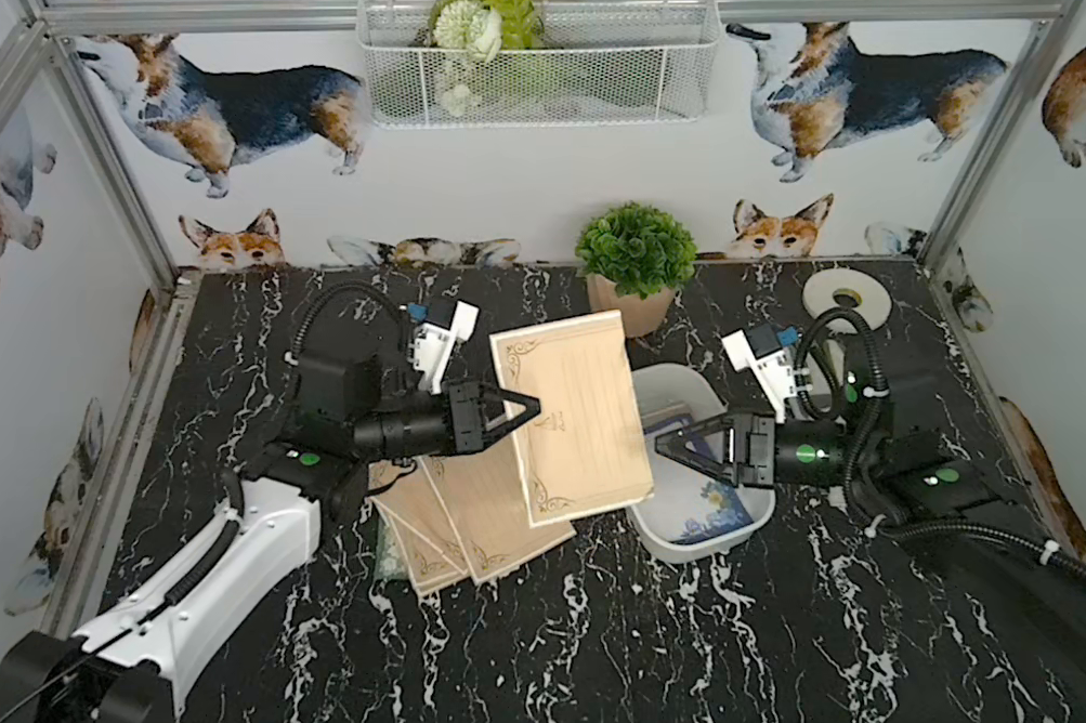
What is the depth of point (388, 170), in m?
1.15
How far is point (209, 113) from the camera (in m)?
1.06
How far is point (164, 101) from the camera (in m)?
1.04
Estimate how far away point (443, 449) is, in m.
0.71
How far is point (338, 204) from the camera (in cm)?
116.0
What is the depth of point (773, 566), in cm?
93.3
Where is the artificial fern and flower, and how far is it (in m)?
(475, 21), 0.831 m
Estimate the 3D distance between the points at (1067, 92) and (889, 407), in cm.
63.9
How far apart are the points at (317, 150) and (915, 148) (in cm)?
82.8
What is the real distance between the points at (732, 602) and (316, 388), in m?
0.54
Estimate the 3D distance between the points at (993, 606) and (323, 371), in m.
0.50
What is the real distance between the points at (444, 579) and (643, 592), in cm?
22.6
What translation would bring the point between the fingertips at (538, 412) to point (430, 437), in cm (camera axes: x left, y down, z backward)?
9.5, 1.5, 6.5
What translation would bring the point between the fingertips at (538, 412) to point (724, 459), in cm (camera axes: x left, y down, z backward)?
-15.4, 3.1, 8.7
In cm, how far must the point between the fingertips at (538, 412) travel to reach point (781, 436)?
21.9
